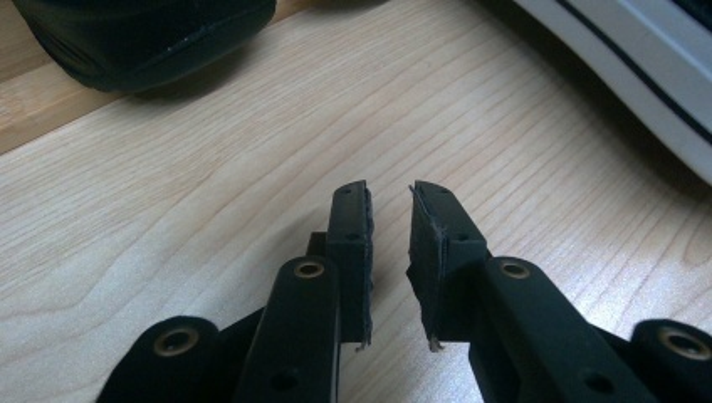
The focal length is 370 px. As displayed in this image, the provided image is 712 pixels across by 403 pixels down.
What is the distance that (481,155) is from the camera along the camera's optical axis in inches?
5.62

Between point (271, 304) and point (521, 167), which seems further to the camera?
point (521, 167)

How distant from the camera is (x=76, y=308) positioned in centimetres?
11.3

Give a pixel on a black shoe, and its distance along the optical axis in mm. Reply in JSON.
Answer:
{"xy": [143, 39], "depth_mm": 110}

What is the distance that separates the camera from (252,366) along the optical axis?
5.1cm

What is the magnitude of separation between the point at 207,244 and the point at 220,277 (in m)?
0.013

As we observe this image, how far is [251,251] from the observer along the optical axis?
12.3 centimetres

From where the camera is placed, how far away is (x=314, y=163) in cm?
13.7

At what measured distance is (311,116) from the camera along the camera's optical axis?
146 mm

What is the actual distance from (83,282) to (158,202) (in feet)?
0.111

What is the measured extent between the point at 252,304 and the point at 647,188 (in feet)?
0.501

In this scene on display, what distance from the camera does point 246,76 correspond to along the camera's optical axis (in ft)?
0.501

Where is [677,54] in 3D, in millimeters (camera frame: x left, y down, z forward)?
(-99, -45, 111)

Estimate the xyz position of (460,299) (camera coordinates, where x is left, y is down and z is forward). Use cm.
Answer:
(-2.2, 2.1, 7.8)

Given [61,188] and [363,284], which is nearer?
[363,284]

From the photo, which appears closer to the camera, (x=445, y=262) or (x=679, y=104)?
(x=445, y=262)

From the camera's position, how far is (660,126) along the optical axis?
0.125m

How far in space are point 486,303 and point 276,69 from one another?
0.128 metres
